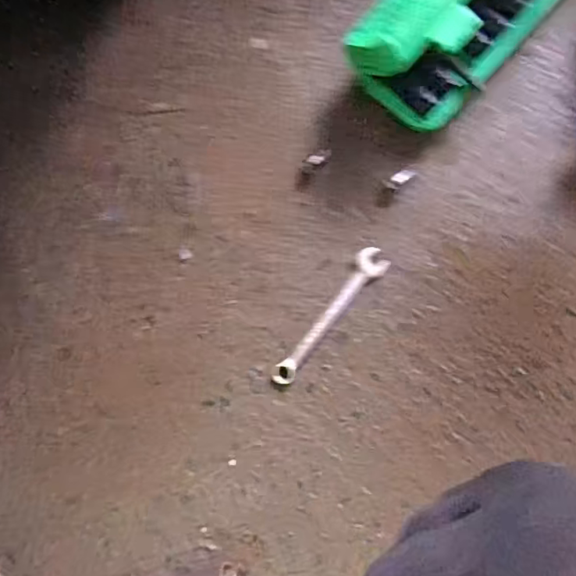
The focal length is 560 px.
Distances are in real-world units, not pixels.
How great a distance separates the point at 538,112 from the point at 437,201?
0.411 feet

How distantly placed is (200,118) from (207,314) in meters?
0.196

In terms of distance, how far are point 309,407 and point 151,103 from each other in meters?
0.339

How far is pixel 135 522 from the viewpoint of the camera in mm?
553

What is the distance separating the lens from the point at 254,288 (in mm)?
534

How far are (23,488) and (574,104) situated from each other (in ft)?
2.078

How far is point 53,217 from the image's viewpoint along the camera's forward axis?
0.578 metres

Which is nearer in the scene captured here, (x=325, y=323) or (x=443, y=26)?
(x=443, y=26)

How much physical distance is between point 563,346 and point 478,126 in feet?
0.701

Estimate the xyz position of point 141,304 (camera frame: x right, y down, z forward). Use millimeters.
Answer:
(-139, 15, 562)

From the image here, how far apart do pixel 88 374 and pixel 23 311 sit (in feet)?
0.292

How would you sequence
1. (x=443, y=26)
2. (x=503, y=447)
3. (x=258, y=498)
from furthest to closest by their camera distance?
(x=258, y=498) > (x=503, y=447) > (x=443, y=26)

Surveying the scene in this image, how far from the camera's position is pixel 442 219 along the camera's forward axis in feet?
1.626

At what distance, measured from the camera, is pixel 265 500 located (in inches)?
20.55

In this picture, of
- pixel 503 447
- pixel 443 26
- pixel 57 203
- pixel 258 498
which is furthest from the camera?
pixel 57 203

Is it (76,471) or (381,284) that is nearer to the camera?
(381,284)

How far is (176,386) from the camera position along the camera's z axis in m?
0.551

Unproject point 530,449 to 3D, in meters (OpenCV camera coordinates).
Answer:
(0.210, 0.140, 0.469)

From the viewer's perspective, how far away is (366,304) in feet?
1.676

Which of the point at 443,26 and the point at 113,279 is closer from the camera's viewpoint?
the point at 443,26

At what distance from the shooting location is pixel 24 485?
0.582 meters

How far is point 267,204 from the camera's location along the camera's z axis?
535 millimetres

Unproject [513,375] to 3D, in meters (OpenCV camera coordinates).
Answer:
(0.200, 0.077, 0.479)
